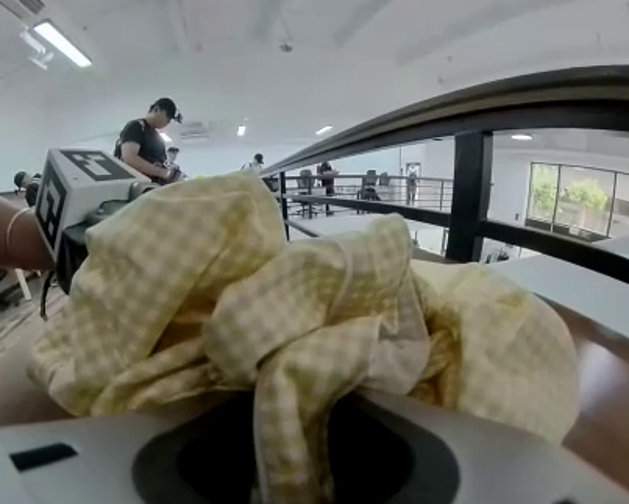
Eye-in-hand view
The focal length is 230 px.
Quick sanity check: the point at <500, 209> more than 2.7 metres out from the camera?
yes
What's the distance to the point at <205, 108> from the camera position (m)?
4.05
Which one is farther, camera-wise: the point at <110, 198> or the point at <108, 127>?
point at <108, 127>
Work out whether the point at <231, 63> or the point at <431, 91> is the more distant one.
point at <431, 91>
In three-dimensional space, how far apart are the point at <431, 91> and the point at <108, 127> (m)?
7.26
What's the depth of the point at <281, 113> in this frame (m)?
4.63
